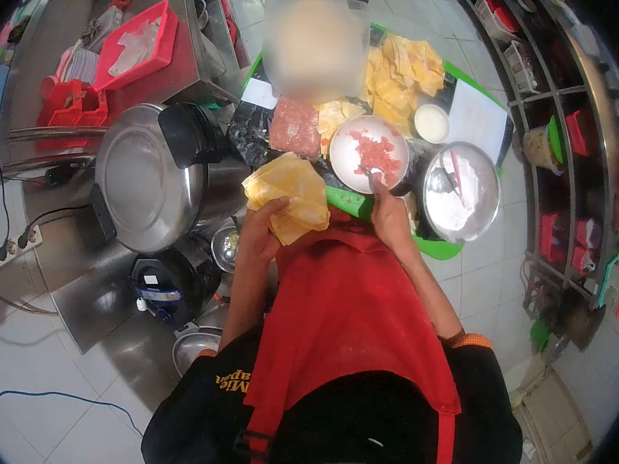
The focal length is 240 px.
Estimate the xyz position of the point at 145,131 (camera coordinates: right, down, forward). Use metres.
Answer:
(-0.353, -0.226, 0.393)

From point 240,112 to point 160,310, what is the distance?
671 millimetres

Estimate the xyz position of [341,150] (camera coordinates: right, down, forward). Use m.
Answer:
(0.073, -0.182, 0.505)

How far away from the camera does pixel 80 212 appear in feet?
1.804

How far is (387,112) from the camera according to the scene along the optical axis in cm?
48.9

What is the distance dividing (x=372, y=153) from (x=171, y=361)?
100.1 cm

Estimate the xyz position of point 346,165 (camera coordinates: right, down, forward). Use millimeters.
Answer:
(84, -149, 520)

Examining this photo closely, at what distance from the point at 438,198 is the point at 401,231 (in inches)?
8.43

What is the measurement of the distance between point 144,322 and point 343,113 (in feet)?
3.017

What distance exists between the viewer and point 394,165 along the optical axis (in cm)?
50.6

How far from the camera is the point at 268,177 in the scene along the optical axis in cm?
39.2

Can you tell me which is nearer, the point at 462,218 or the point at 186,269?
the point at 462,218

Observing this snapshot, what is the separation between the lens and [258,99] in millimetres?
505

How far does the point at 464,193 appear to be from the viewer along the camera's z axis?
1.652 feet

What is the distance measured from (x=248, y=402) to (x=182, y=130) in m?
0.458

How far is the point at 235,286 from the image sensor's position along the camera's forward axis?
1.238 feet

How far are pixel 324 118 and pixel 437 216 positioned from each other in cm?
34.7

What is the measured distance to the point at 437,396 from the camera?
0.164 m

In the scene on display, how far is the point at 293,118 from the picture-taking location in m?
0.502
